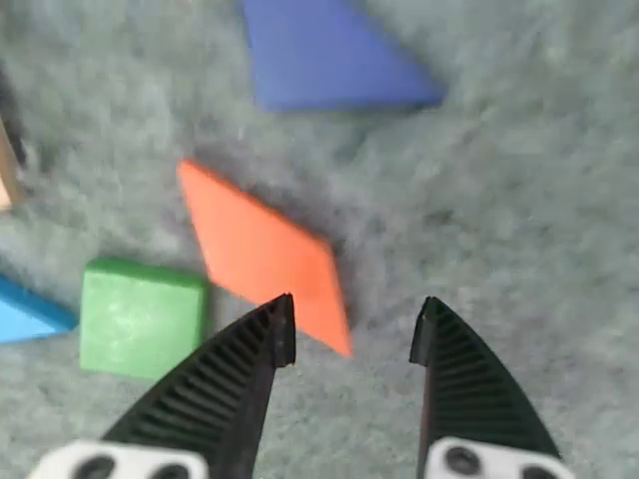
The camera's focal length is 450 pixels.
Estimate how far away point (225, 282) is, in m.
0.129
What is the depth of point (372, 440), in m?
0.161
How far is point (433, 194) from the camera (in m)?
0.129
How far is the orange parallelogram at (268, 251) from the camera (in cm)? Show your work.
Physical size ≈ 2.6 cm
Edges: (242, 296), (288, 219)
Size in pixels = √((288 - 242)² + (296 - 219)²) = 90 px
Distance from the camera = focal length × physical size / size in pixels = 450 × 2.6 / 90 = 13.0 cm
